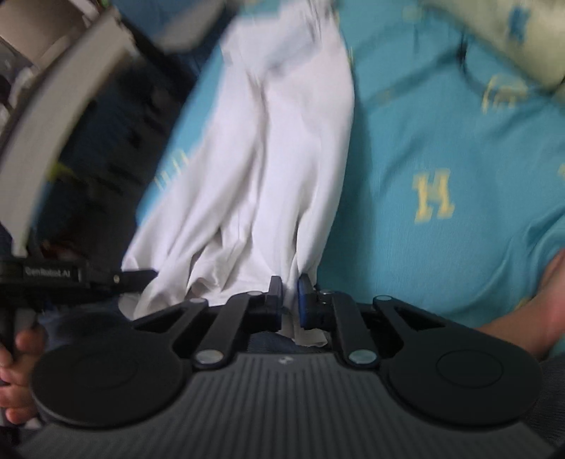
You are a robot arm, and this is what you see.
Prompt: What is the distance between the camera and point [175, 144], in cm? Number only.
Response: 48.6

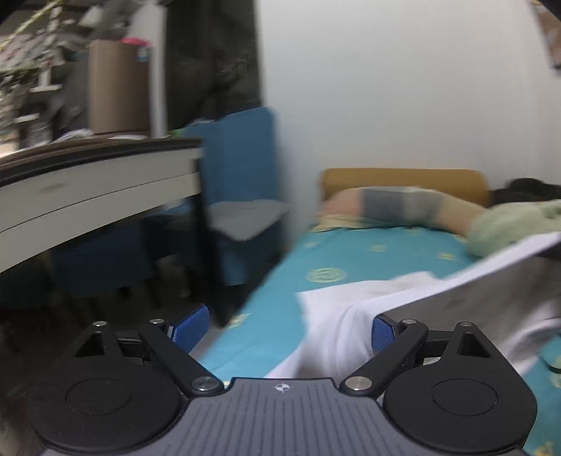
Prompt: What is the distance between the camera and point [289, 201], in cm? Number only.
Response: 147.0

